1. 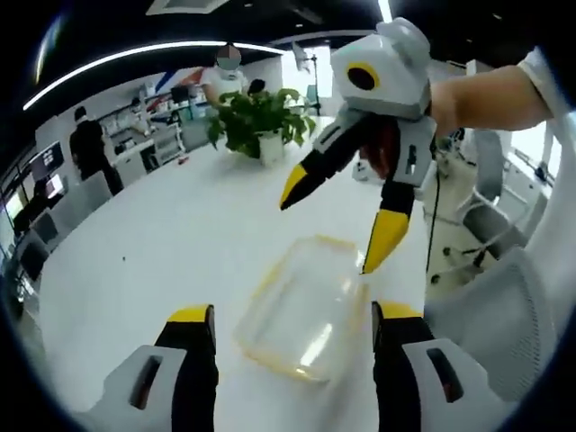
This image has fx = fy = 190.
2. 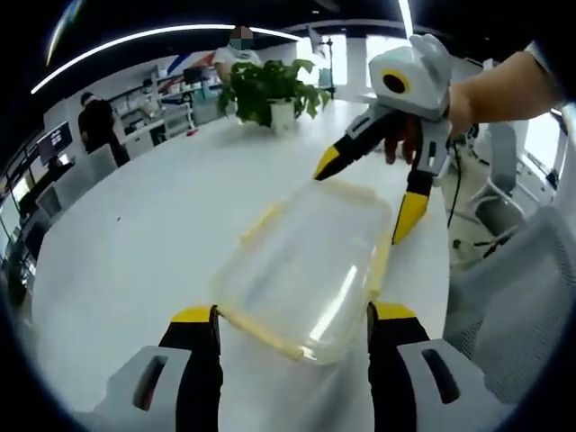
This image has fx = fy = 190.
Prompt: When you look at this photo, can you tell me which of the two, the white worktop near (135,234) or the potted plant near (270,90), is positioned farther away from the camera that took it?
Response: the potted plant

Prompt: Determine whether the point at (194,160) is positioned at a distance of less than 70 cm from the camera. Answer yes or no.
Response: yes

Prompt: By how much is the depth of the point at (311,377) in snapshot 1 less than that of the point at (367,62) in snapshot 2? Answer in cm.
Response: 349.1 cm

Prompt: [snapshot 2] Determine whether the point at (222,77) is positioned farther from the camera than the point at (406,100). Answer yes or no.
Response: yes

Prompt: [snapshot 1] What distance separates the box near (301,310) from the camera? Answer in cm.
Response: approx. 24.4 cm

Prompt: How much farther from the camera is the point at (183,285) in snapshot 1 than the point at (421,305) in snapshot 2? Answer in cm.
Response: 11.7 cm

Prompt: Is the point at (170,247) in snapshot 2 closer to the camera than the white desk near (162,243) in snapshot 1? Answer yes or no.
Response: yes

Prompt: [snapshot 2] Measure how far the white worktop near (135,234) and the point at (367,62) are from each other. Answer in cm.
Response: approx. 589.3 cm

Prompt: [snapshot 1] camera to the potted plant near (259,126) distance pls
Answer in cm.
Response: approx. 56.7 cm

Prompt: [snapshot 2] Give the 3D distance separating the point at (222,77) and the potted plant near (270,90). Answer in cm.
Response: approx. 104.9 cm

